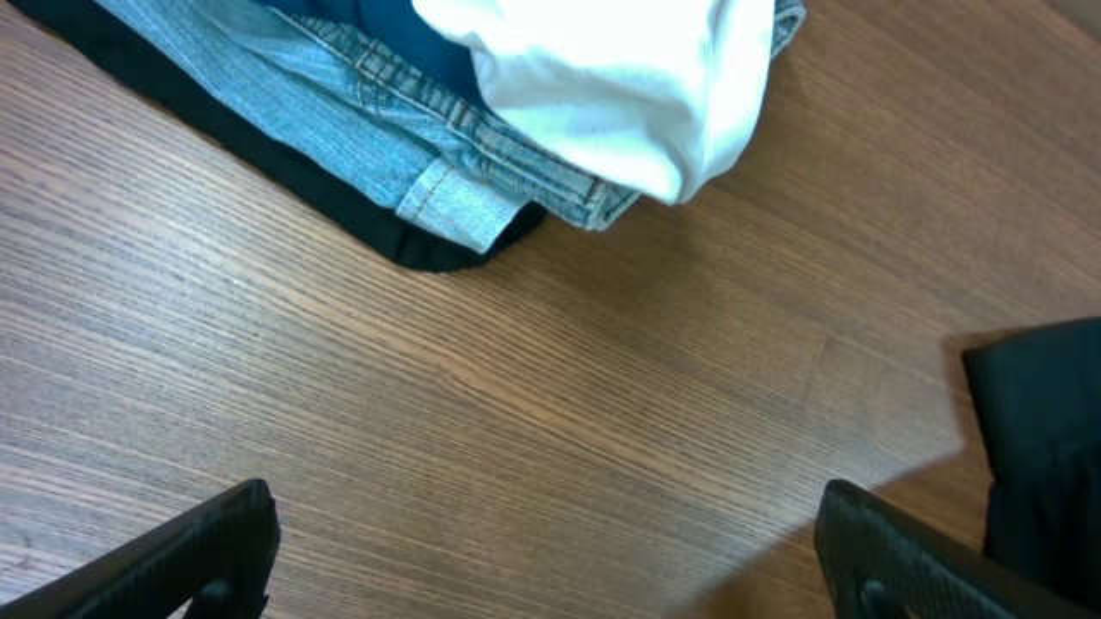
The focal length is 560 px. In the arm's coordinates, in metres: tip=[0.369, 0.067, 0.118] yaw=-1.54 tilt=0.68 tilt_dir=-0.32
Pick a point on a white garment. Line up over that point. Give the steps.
White garment: at (621, 78)
Where the gripper would land: (460, 451)
Gap right in the image ≈ 0.017 m
Gap up in the image ≈ 0.087 m
Image right, in the arm's axes = (cos(yaw), sin(yaw)) = (cos(-1.54), sin(-1.54)) = (0.031, -1.000)
Image up, in the arm's axes = (-sin(yaw), cos(yaw)) = (1.000, 0.031)
Move = gap right × image right + gap up × image up = 0.017 × (0.031, -1.000) + 0.087 × (1.000, 0.031) = (0.088, -0.014) m
Target = tip + move = (0.369, 0.067) + (0.088, -0.014) = (0.457, 0.053) m
Length of the move = √(0.088² + (-0.014)²) = 0.089 m
Lined up to begin with (within 0.02 m)? 0.089 ≥ 0.02, so no
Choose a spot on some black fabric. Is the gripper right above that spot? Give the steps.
Black fabric: at (105, 40)
Where the gripper would land: (460, 451)
Gap right in the image ≈ -0.132 m
Gap up in the image ≈ 0.143 m
Image right, in the arm's axes = (cos(yaw), sin(yaw)) = (cos(-1.54), sin(-1.54)) = (0.031, -1.000)
Image up, in the arm's axes = (-sin(yaw), cos(yaw)) = (1.000, 0.031)
Move = gap right × image right + gap up × image up = -0.132 × (0.031, -1.000) + 0.143 × (1.000, 0.031) = (0.139, 0.136) m
Target = tip + move = (0.369, 0.067) + (0.139, 0.136) = (0.508, 0.203) m
Length of the move = √(0.139² + 0.136²) = 0.194 m
Lined up (within 0.02 m)? 0.194 ≥ 0.02, so no
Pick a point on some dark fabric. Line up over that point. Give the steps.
Dark fabric: at (1034, 375)
Where the gripper would land: (460, 451)
Gap right in the image ≈ 0.311 m
Gap up in the image ≈ 0.036 m
Image right, in the arm's axes = (cos(yaw), sin(yaw)) = (cos(-1.54), sin(-1.54)) = (0.031, -1.000)
Image up, in the arm's axes = (-sin(yaw), cos(yaw)) = (1.000, 0.031)
Move = gap right × image right + gap up × image up = 0.311 × (0.031, -1.000) + 0.036 × (1.000, 0.031) = (0.046, -0.310) m
Target = tip + move = (0.369, 0.067) + (0.046, -0.310) = (0.415, -0.243) m
Length of the move = √(0.046² + (-0.310)²) = 0.313 m
Lined up to begin with (within 0.02 m)? 0.313 ≥ 0.02, so no
